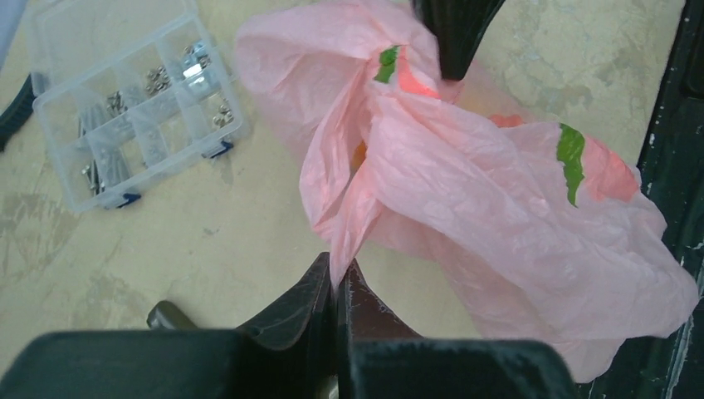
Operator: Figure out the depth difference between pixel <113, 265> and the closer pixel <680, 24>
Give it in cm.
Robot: Pixel <113, 265> sits 5.9 cm further back.
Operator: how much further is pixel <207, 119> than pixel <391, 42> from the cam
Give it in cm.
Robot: It's 25.0 cm deeper.
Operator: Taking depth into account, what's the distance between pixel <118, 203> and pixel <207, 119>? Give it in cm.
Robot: I get 12.5 cm.
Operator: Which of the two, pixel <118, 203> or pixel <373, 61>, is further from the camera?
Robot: The more distant is pixel <118, 203>.
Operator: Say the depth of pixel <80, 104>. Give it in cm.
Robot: Its depth is about 39.5 cm.
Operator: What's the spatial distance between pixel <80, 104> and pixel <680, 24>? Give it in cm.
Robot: Around 61.0 cm.
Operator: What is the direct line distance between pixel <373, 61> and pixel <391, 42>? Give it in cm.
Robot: 0.9 cm
